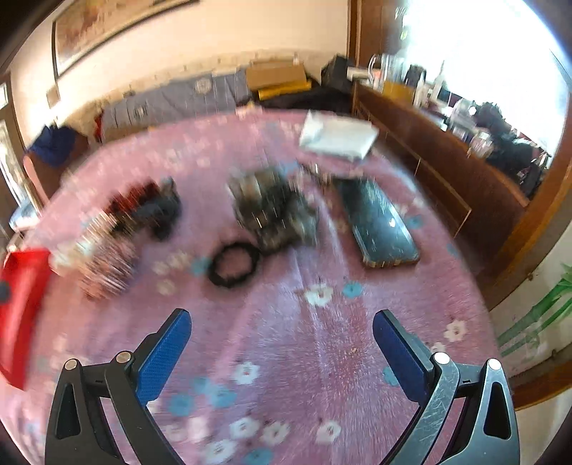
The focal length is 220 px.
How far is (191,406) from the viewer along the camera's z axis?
12.9 centimetres

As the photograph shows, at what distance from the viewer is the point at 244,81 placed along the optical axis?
117.4cm

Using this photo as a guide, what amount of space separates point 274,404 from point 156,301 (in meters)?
0.148

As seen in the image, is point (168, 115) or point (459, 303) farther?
point (168, 115)

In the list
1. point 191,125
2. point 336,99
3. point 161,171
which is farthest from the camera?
point 336,99

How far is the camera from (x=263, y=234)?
217 mm

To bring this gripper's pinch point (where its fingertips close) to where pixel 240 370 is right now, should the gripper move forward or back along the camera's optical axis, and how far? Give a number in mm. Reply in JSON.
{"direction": "forward", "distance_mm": 23}

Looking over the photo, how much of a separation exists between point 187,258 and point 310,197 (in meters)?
0.175

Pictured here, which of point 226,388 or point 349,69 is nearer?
point 226,388

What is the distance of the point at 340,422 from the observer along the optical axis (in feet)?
0.402

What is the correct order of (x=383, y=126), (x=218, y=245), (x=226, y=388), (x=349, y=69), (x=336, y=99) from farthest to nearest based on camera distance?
(x=336, y=99) > (x=349, y=69) > (x=383, y=126) > (x=218, y=245) > (x=226, y=388)

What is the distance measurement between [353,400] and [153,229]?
11.42 inches

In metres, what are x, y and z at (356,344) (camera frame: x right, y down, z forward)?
(0.062, 0.082, 0.165)

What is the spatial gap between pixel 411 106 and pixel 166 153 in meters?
0.658

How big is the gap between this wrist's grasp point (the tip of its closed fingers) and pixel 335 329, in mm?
72

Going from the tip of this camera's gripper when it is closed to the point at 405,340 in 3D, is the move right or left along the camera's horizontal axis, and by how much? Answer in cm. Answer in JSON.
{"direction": "right", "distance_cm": 4.9}

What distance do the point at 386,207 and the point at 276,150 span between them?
9.13 inches

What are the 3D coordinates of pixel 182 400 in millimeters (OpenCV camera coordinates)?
(-80, 123, 132)

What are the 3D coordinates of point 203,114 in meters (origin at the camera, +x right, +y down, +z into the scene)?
(-0.556, -0.933, 1.283)

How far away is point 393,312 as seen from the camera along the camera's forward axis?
0.182m

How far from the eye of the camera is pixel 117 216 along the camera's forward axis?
239 mm

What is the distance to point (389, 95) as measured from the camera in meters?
0.500

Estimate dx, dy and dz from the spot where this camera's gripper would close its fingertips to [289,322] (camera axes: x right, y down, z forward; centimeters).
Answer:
(0.5, 2.8, 5.1)

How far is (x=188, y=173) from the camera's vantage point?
345 millimetres

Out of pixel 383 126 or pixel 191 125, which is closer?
pixel 191 125

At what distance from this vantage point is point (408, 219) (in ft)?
0.855
